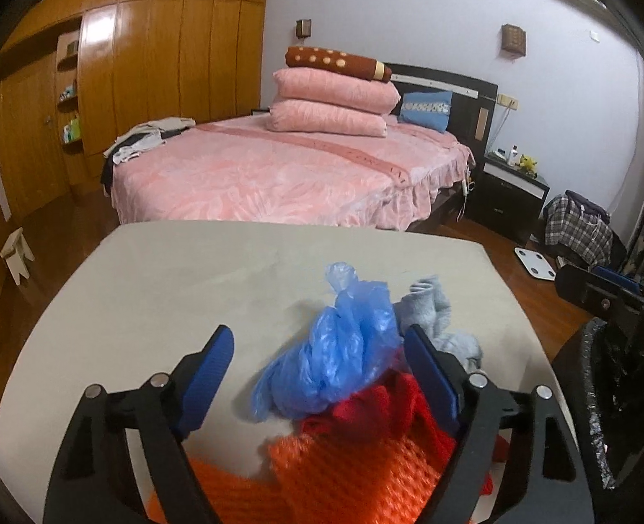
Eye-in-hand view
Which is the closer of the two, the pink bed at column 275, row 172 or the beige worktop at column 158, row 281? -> The beige worktop
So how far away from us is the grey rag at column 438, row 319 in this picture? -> 145 millimeters
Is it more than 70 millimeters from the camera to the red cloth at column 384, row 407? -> Yes
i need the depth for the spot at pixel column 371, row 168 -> 766 millimeters
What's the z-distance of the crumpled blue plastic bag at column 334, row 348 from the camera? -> 109 millimeters
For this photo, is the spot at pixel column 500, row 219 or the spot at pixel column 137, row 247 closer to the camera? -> The spot at pixel column 137, row 247
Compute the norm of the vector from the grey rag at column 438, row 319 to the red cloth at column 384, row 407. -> 63 millimeters
